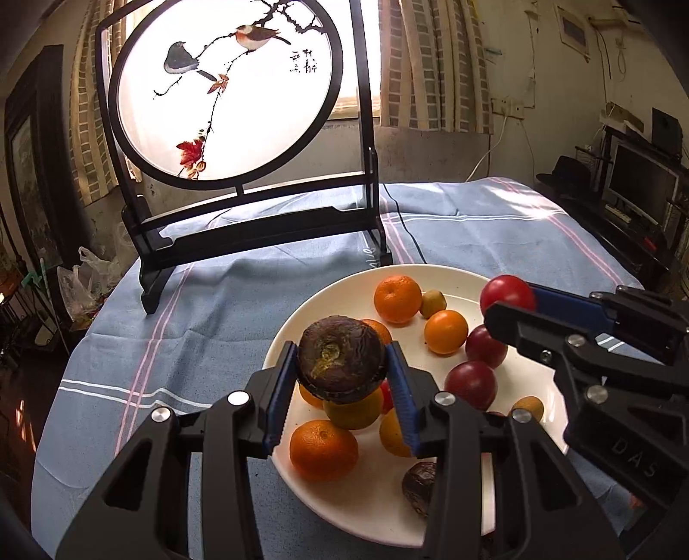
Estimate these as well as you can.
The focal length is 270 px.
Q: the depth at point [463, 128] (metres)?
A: Roughly 0.727 m.
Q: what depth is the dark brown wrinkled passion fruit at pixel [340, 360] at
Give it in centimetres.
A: Roughly 10.5 cm.
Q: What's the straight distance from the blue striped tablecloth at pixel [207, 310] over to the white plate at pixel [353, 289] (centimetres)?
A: Roughly 17.2 cm.
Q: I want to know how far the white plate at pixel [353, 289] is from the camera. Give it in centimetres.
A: Roughly 26.3 cm.
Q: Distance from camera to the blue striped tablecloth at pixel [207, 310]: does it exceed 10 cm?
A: Yes.
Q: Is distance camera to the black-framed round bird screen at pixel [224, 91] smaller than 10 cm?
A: No.
